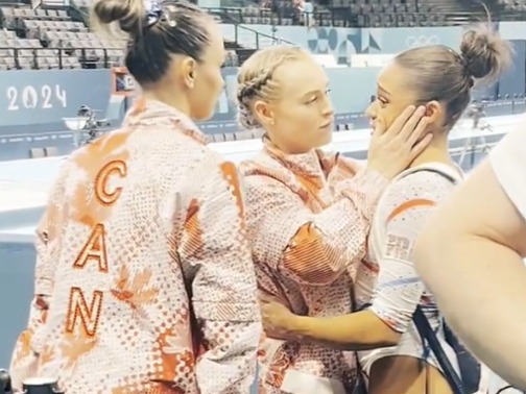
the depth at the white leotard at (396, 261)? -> About 3.32 meters from the camera.
